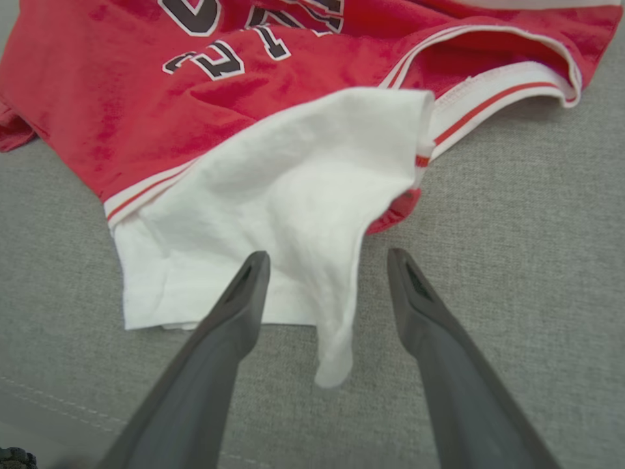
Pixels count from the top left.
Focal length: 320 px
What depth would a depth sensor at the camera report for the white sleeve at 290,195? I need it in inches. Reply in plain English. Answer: The depth of the white sleeve at 290,195 is 4.7 inches.
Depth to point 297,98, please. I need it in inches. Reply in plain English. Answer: Measured from the camera, point 297,98 is 6.9 inches away.
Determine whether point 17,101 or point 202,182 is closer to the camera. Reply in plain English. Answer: Between point 17,101 and point 202,182, the one that comes first in depth is point 202,182.
